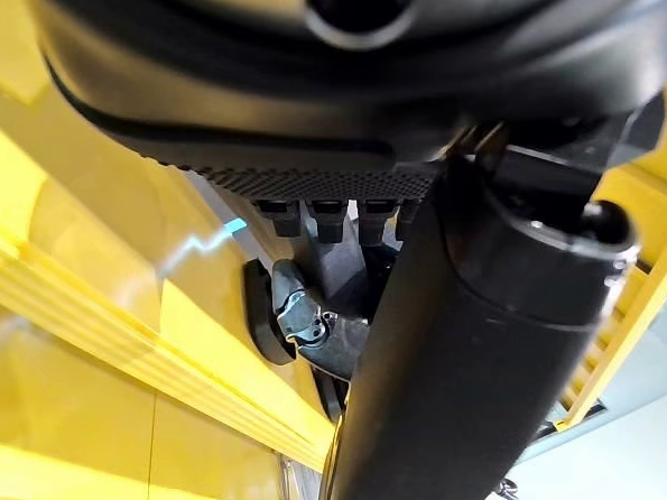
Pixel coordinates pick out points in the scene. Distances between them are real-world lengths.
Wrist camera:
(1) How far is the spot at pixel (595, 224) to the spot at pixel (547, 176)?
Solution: 0.5 in
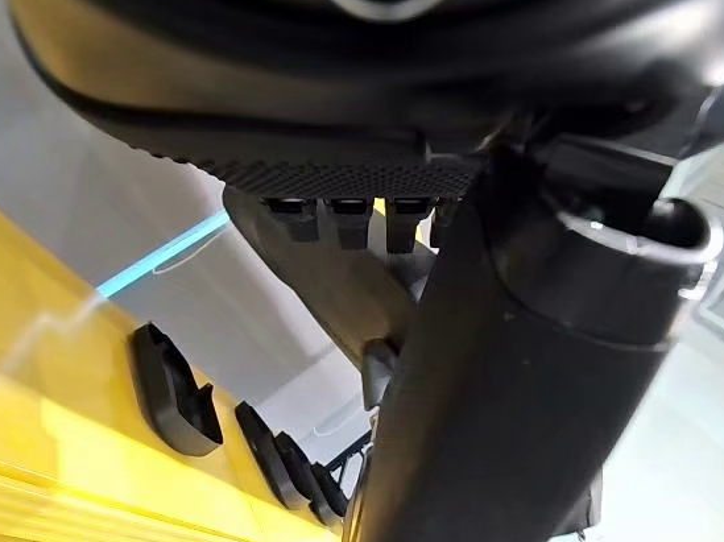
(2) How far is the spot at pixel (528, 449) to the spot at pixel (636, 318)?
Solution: 1.1 in
